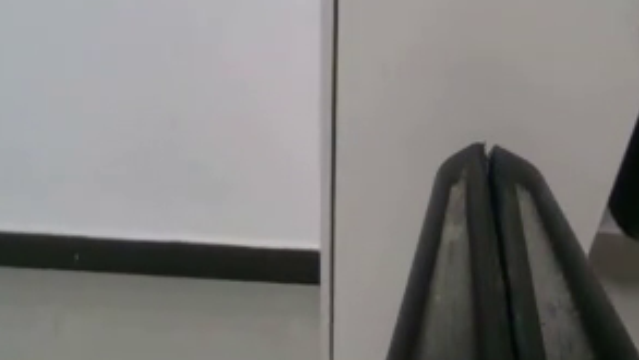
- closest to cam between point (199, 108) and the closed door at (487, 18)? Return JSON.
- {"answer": "closed door at (487, 18)"}
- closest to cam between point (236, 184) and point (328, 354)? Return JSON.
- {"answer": "point (328, 354)"}
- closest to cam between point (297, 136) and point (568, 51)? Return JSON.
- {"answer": "point (568, 51)"}
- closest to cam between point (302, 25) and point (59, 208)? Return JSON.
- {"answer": "point (302, 25)"}
